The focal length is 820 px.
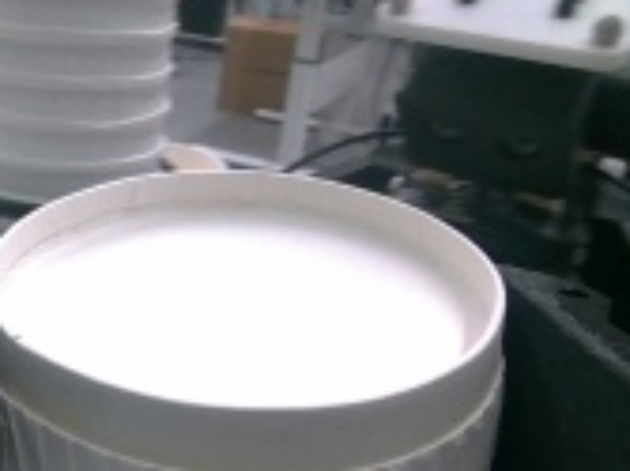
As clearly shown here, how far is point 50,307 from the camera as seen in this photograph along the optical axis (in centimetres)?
8.5

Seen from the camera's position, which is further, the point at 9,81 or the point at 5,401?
the point at 9,81

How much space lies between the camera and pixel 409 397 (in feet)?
0.242

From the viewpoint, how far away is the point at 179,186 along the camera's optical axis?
0.387 feet

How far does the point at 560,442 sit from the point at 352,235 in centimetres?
3.8

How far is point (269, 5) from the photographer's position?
12.105ft

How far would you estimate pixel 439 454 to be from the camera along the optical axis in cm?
7.7

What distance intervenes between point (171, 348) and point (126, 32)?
0.207 meters

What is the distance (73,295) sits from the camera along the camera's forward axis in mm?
88

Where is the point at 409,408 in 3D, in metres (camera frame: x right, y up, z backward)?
(0.008, -0.015, -0.074)

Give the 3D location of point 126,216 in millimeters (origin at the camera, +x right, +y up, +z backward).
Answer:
(-26, 3, -111)

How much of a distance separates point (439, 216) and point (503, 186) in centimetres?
1.7

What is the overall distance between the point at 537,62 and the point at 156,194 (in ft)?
0.367

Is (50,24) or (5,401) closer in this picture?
(5,401)

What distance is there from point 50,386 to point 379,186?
0.549 ft

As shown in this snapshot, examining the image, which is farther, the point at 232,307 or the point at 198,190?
the point at 198,190

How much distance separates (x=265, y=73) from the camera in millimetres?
3363

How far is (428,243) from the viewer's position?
107 mm

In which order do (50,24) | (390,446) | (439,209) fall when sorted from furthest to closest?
(50,24) > (439,209) > (390,446)

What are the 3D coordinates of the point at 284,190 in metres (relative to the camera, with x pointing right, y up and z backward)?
(-0.005, 0.006, -0.120)

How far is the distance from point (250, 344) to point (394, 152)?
155 mm

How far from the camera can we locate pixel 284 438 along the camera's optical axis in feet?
0.226

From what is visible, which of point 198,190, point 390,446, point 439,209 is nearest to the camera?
point 390,446
